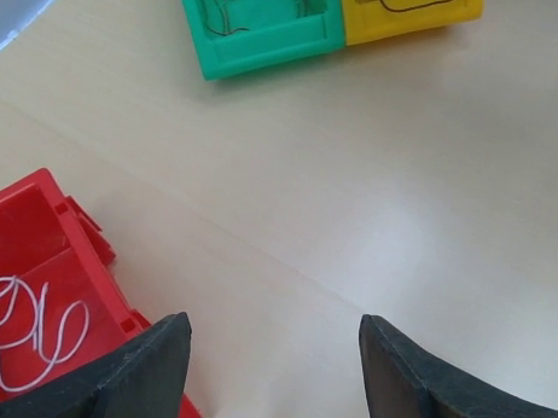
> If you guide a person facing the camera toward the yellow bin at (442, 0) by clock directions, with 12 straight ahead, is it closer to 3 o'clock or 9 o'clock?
9 o'clock
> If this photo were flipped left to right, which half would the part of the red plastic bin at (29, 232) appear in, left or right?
right
